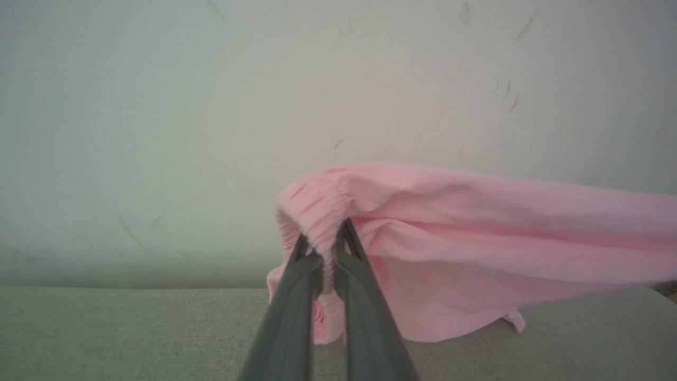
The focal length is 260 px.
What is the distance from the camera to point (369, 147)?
28.0 centimetres

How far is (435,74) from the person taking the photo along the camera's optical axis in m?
0.239

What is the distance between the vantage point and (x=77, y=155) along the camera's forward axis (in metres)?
0.255

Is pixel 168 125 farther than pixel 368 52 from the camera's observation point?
Yes

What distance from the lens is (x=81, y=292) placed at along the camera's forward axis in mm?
212

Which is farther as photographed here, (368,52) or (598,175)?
(598,175)

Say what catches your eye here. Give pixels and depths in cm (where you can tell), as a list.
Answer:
- pale wall [211, 106]: 23.8 cm
- pink garment [476, 238]

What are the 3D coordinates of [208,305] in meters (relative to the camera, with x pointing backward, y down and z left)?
(-0.230, 0.093, 0.117)

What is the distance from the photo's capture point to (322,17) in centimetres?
20.2

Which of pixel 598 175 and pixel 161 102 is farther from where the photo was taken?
pixel 598 175

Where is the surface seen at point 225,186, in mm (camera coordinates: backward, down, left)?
(-295, -18, 130)

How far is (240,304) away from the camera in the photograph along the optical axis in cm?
23.8

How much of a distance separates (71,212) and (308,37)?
0.346 meters

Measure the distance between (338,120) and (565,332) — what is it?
0.356 metres

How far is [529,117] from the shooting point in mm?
275

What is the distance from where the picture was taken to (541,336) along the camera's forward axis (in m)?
0.279

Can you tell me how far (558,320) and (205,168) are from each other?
45.4cm

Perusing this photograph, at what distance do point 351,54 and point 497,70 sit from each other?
0.141 metres
